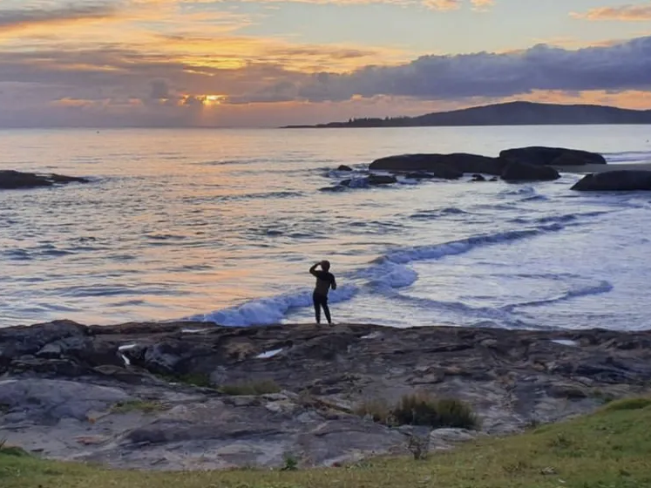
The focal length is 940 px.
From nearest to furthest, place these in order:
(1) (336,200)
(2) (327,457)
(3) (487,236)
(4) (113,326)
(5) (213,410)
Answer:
(2) (327,457) → (5) (213,410) → (4) (113,326) → (3) (487,236) → (1) (336,200)

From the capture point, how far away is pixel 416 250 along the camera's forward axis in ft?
108

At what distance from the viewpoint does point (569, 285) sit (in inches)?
1006

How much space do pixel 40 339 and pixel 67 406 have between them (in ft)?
12.3

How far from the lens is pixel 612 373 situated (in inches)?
575

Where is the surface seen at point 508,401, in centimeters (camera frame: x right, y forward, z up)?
(258, 1320, -221)

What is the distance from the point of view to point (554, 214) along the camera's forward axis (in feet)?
149

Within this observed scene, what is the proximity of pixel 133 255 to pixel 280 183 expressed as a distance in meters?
38.5

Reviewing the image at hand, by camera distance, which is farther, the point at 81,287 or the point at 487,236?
the point at 487,236

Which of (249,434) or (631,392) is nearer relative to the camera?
(249,434)

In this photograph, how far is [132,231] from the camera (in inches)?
1592

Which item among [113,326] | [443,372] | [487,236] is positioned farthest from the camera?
[487,236]

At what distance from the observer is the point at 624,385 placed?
45.9ft

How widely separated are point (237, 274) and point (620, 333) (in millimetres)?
14341

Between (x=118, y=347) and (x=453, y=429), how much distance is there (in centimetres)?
661

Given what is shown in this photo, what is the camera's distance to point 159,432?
1078 centimetres

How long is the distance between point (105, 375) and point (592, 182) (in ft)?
170

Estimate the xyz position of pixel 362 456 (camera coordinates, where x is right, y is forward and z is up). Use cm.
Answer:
(39, 976, -221)

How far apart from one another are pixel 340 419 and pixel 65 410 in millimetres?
3540

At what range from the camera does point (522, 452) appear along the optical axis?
868 centimetres

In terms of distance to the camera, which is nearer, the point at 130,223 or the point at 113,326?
the point at 113,326

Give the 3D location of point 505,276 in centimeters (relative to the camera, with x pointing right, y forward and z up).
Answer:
(527, 2751, -96)

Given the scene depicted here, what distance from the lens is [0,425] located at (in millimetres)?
11379
